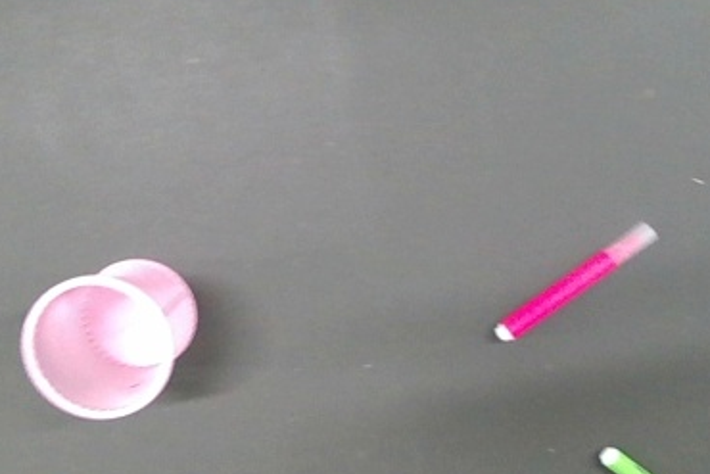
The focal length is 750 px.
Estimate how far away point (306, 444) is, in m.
0.574
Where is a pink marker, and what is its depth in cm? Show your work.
Pixel: (643, 235)
Edge pixels: (499, 336), (651, 229)
Size in the image = sqrt((651 - 499)^2 + (336 - 229)^2) = 186 px
True size: about 13.5 cm
Distance = focal length * true size / size in the image = 750 * 13.5 / 186 = 54.4 cm
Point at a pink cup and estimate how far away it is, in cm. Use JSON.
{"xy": [106, 336], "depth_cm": 54.3}
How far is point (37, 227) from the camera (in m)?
0.532
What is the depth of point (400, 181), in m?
0.530
